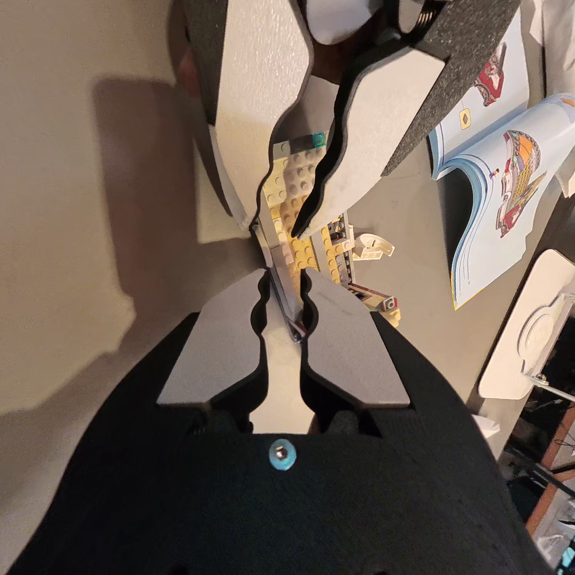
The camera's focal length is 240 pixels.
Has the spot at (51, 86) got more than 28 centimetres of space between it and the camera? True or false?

false

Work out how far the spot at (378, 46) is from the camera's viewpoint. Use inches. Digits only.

3.4

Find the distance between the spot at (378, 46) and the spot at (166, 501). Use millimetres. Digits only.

141

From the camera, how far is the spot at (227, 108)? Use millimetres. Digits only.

86

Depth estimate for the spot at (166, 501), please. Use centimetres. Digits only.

4.3

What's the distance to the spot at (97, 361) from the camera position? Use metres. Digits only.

0.155

